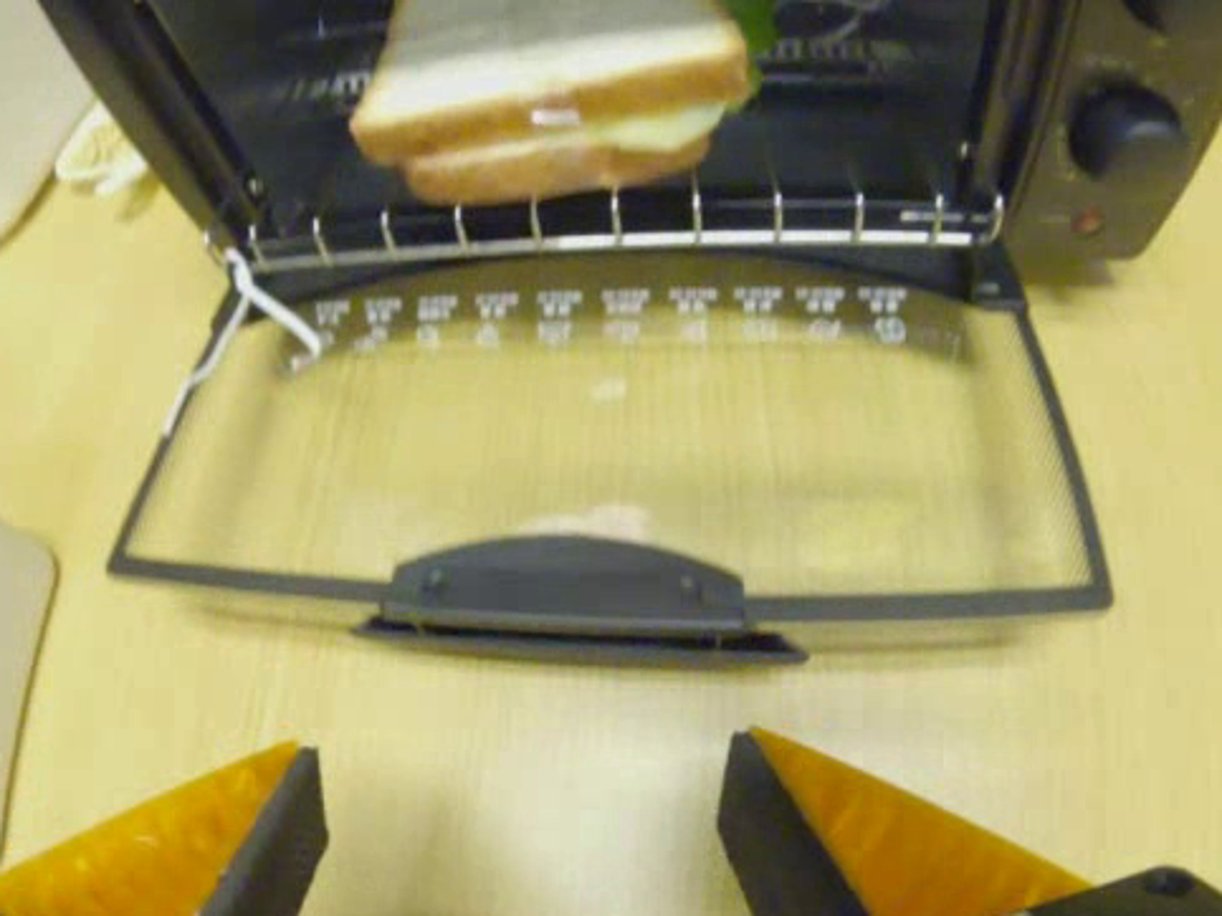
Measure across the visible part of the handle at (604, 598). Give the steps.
True size ≈ 8.3 cm
Edges: (388, 586), (744, 607)
Size in the image = √((744 − 388)² + (607 − 586)²) = 357 px
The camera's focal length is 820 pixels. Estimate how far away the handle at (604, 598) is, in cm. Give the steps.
Depth = focal length × true size ÷ size in the image = 820 × 8.3 ÷ 357 = 19.1 cm
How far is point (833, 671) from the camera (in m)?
0.198
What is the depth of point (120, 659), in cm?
23.8
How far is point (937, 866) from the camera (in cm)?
8.8
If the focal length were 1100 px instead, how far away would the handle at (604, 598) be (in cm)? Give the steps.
Depth = focal length × true size ÷ size in the image = 1100 × 8.3 ÷ 357 = 25.6 cm
